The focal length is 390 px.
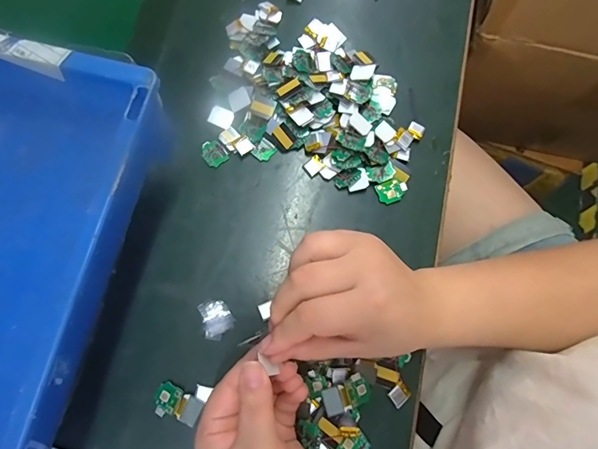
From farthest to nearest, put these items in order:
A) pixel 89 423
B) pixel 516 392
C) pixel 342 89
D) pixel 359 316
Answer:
pixel 342 89 → pixel 89 423 → pixel 516 392 → pixel 359 316

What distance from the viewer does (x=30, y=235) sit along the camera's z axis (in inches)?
10.35

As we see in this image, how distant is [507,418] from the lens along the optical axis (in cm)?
24.9

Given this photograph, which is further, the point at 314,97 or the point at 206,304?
the point at 314,97

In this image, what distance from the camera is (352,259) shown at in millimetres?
243

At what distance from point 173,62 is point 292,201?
184 mm

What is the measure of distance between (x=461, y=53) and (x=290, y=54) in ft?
0.574

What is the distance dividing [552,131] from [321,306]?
1.863 feet

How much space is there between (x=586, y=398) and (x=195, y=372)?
0.261m

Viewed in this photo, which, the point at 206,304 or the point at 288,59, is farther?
the point at 288,59

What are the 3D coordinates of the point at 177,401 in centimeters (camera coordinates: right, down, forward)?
(-9.9, 14.4, 30.8)

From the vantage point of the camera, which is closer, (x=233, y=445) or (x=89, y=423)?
(x=233, y=445)

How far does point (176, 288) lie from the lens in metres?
0.330

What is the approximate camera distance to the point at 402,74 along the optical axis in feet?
1.262

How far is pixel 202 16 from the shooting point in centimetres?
39.3

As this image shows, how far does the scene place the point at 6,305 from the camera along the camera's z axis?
0.251m

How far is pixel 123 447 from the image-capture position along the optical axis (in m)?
0.301

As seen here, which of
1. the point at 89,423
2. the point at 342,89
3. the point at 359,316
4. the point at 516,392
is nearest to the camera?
the point at 359,316

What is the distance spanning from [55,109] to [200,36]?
0.169 m

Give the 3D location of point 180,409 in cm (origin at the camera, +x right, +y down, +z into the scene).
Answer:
(-9.6, 14.9, 30.7)

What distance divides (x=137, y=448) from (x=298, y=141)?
0.293 m

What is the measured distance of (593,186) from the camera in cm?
120.7

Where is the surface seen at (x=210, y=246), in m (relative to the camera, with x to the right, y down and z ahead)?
(-0.079, 0.019, 0.341)
